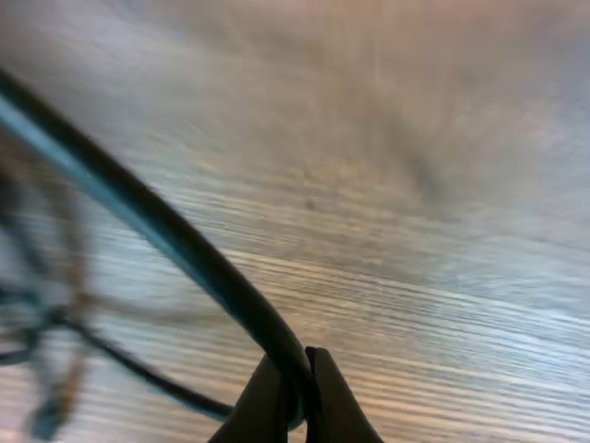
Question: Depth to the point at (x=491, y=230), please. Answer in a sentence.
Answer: From the lens, the point at (x=491, y=230) is about 5.0 inches away.

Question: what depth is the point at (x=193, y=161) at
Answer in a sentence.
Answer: In camera coordinates, the point at (x=193, y=161) has a depth of 5.0 inches.

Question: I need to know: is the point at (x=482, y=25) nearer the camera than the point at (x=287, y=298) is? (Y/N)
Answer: Y

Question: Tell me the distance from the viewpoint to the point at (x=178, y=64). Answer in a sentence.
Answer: From the viewpoint of this photo, the point at (x=178, y=64) is 4.4 inches away.

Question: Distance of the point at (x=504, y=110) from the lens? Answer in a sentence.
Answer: The distance between the lens and the point at (x=504, y=110) is 4.3 inches.

